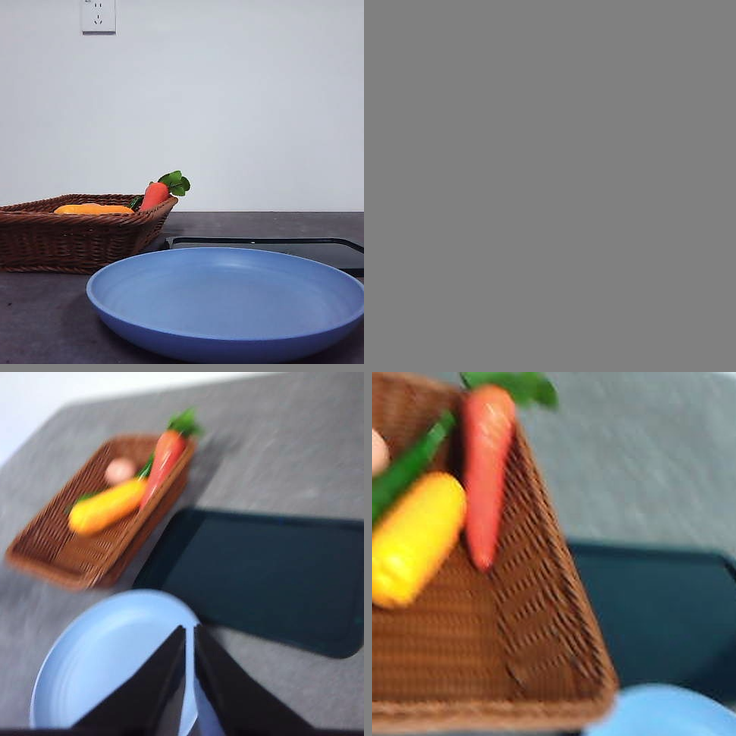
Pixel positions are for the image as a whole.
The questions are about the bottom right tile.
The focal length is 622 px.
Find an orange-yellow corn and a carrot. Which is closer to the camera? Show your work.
Orange-yellow corn: pixel (404, 538), depth ≈ 37.9 cm
Carrot: pixel (486, 468), depth ≈ 46.3 cm
Comparison: 37.9 < 46.3
Closer to the camera: orange-yellow corn
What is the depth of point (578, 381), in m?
0.74
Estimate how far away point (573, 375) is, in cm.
74.7
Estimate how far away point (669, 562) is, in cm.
58.6
